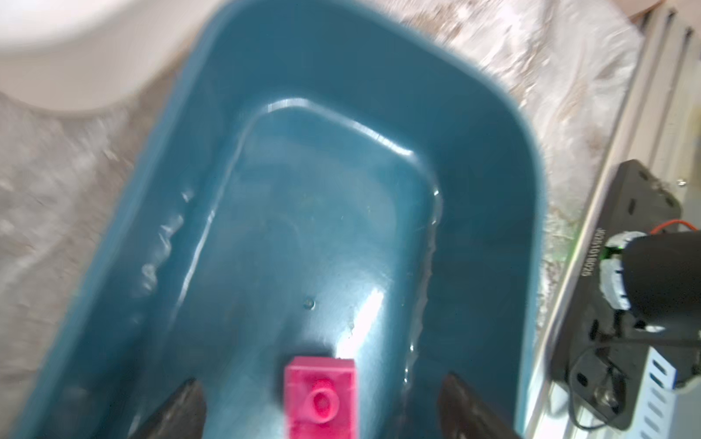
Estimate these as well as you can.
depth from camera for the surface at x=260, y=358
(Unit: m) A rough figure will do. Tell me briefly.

0.15 meters, roughly.

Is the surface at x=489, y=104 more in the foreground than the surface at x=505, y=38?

yes

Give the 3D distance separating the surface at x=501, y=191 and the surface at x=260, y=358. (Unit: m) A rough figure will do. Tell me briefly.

Around 0.15 meters.

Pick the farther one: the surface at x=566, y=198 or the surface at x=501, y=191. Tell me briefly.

The surface at x=566, y=198 is the farther one.

